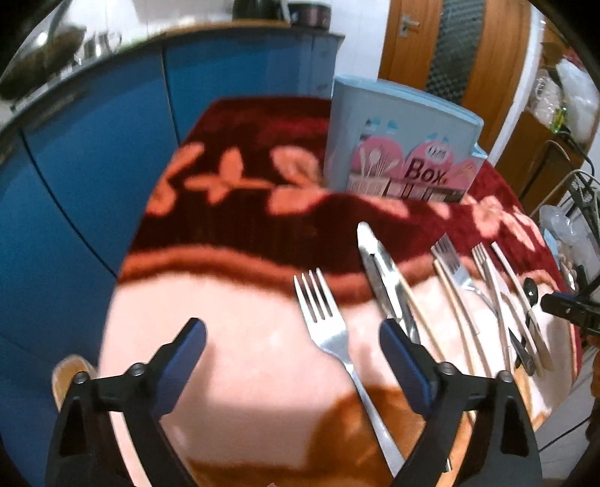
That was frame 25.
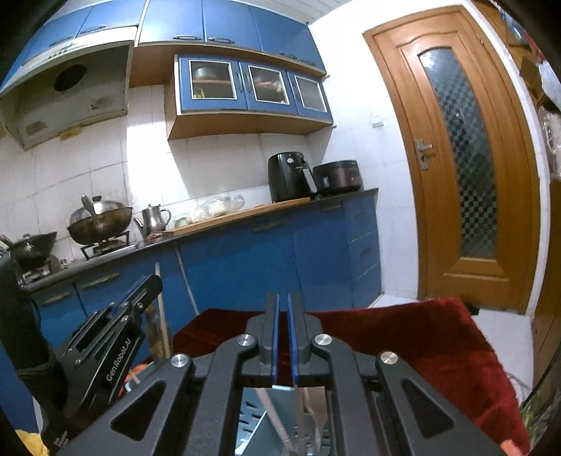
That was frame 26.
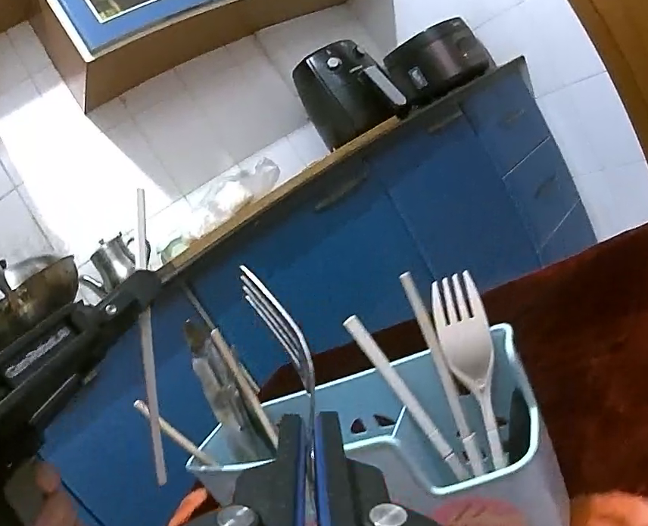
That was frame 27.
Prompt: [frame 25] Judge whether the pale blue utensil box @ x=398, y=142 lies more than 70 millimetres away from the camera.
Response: Yes

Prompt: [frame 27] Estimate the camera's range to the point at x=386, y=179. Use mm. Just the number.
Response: 997

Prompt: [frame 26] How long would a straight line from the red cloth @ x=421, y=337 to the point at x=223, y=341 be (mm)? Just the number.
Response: 338

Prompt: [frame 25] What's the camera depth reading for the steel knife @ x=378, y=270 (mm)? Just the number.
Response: 162

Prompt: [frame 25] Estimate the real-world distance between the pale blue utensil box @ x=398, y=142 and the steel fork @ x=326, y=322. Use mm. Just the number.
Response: 164

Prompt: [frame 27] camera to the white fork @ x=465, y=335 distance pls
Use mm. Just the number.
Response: 210

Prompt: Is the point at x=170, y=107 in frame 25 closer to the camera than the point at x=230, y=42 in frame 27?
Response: Yes

